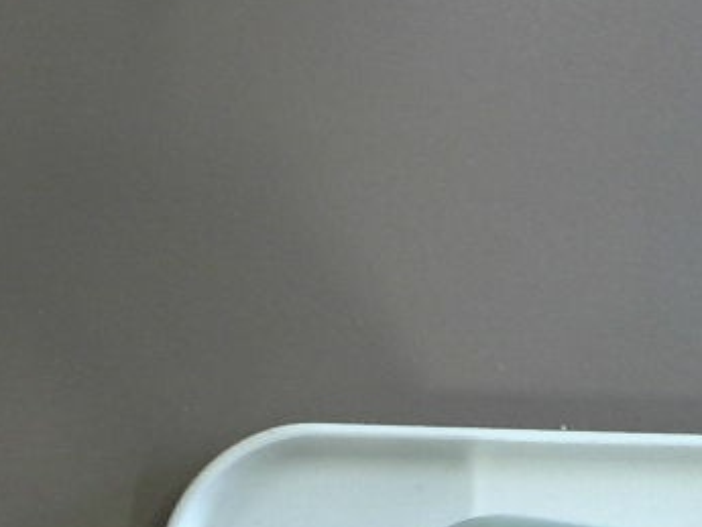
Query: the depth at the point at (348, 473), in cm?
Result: 24.5
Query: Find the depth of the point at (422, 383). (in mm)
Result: 252
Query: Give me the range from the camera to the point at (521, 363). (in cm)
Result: 25.8
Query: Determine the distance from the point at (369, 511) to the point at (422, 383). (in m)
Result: 0.036
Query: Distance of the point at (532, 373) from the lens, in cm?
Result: 25.9
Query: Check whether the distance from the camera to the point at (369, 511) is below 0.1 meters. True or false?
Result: False.
